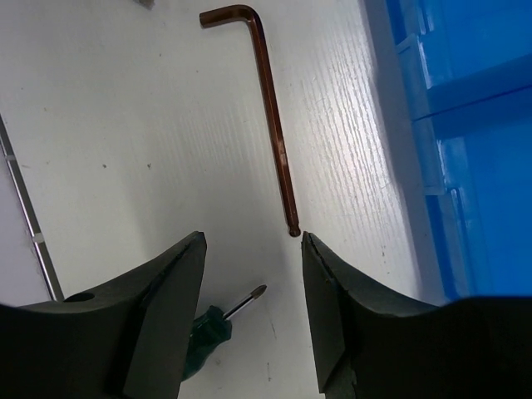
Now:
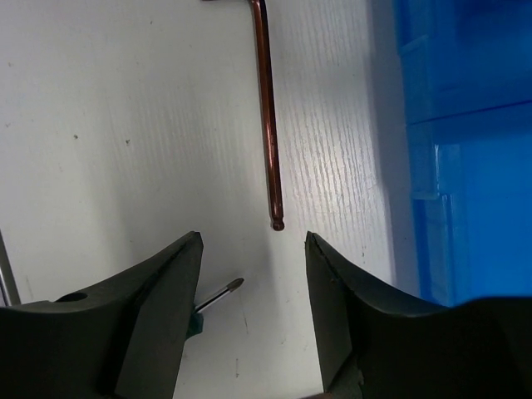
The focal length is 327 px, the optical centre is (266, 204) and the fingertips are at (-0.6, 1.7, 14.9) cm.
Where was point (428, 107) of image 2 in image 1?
[426, 103]
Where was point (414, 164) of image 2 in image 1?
[422, 160]
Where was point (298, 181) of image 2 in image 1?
[310, 187]
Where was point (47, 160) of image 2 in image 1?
[82, 189]
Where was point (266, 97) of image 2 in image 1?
[271, 110]
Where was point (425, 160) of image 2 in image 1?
[430, 156]
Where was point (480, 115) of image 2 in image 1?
[476, 107]
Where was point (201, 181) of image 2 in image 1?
[218, 195]
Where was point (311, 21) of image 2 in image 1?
[307, 31]
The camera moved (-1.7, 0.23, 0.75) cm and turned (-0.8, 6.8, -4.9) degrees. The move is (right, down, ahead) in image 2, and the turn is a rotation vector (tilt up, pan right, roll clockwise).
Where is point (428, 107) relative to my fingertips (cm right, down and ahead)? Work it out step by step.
In image 1: (426, 103)
Lens distortion: small
With the camera's turn undone = (426, 103) rotated by (0.8, -6.8, 4.9) degrees = (389, 115)
Shift in x = 389 − 428 = -39 px
Pixels from centre = 389 − 266 = 123 px
Depth = (focal length × move right − pixels from centre × move ahead) / shift = (327 × (-1.7) − 123 × 0.75) / (-39) = (-555.9 − 92.25) / (-39) = -648.15 / (-39) = 16.6 cm
Right of the camera = (x − centre x) × depth / focal length = (428 − 266) × 16.6 / 327 = 8.2 cm
Down from the camera = (y − centre y) × depth / focal length = (107 − 204) × 16.6 / 327 = -4.9 cm
From the fingertips = (right, down, depth) − fingertips = (8.2, -4.9, 16.6) − (-0.6, 1.7, 14.9) = (8.8, -6.6, 1.7) cm
Between the fingers? no
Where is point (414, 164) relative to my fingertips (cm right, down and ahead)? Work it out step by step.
In image 1: (422, 160)
Lens distortion: small
With the camera's turn undone = (422, 160) rotated by (0.8, -6.8, 4.9) degrees = (380, 169)
Shift in x = 380 − 414 = -34 px
Pixels from centre = 380 − 266 = 114 px
Depth = (focal length × move right − pixels from centre × move ahead) / shift = (327 × (-1.7) − 114 × 0.75) / (-34) = (-555.9 − 85.5) / (-34) = -641.4 / (-34) = 18.9 cm
Right of the camera = (x − centre x) × depth / focal length = (414 − 266) × 18.9 / 327 = 8.6 cm
Down from the camera = (y − centre y) × depth / focal length = (164 − 204) × 18.9 / 327 = -2.3 cm
From the fingertips = (right, down, depth) − fingertips = (8.6, -2.3, 18.9) − (-0.6, 1.7, 14.9) = (9.2, -4.0, 4.0) cm
Between the fingers? no
